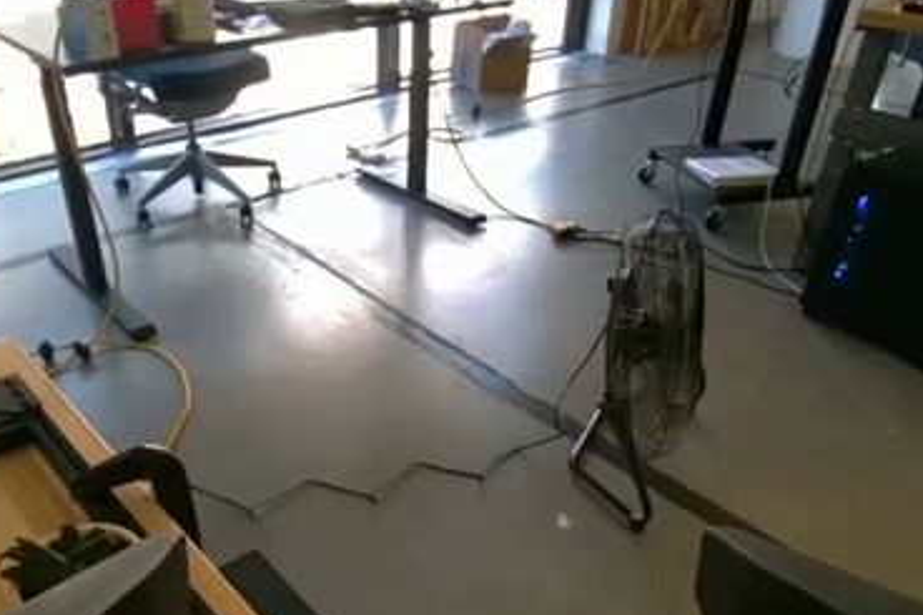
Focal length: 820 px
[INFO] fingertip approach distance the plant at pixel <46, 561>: 296 mm
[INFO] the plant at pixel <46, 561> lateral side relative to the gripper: left
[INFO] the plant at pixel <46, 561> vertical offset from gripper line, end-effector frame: 176 mm down
